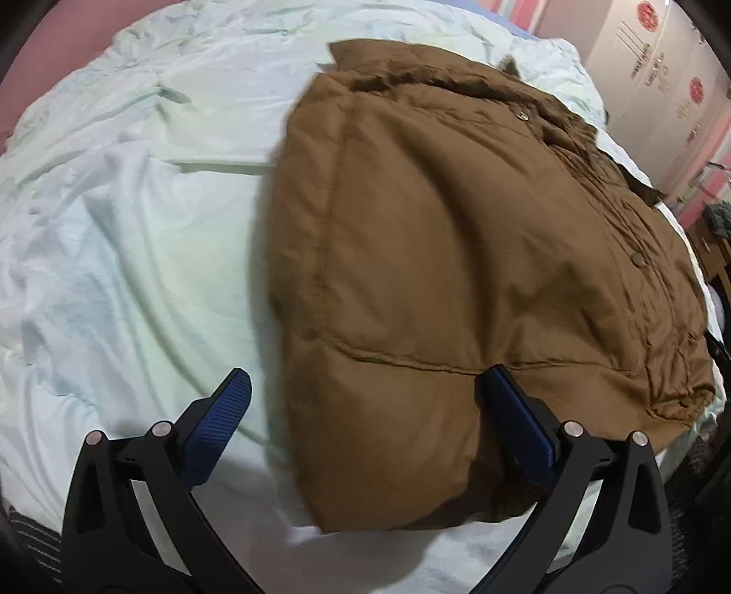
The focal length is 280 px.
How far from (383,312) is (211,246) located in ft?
0.37

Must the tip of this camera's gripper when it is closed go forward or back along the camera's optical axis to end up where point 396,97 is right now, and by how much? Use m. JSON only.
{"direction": "forward", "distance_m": 0.071}

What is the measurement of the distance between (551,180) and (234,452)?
0.727 feet

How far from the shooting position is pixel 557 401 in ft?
0.30

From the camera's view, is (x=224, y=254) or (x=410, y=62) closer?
(x=224, y=254)

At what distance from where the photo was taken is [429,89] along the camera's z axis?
8.22 inches

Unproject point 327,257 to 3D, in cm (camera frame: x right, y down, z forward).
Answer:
(-1.6, -1.4, 10.7)

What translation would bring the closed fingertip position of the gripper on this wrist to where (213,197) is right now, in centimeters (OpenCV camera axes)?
(-10.5, -10.0, 3.3)

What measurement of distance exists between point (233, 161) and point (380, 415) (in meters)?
0.21

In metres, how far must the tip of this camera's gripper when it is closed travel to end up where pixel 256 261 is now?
0.08

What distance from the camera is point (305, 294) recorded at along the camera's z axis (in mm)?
104

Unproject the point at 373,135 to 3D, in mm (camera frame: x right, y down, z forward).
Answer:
(2, -82, 132)

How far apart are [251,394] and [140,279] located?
9.7 cm

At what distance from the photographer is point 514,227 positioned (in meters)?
0.11

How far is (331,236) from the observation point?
11.1cm

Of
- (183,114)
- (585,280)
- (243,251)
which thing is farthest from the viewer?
(183,114)

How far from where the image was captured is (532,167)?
0.14 metres

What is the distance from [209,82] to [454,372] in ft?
1.54

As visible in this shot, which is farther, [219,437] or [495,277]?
[495,277]

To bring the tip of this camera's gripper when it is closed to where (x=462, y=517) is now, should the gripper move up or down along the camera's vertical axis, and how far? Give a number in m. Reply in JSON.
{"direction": "down", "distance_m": 0.054}

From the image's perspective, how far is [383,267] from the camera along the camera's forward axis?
0.342ft

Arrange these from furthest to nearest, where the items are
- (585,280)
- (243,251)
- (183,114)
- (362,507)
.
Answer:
(183,114) > (243,251) > (585,280) > (362,507)

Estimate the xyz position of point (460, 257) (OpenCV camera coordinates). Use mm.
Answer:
(39, -15, 116)

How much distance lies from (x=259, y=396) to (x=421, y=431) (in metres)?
0.07

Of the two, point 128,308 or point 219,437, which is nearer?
point 219,437

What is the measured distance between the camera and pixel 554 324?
0.352 ft

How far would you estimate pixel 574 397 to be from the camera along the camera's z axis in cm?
9.1
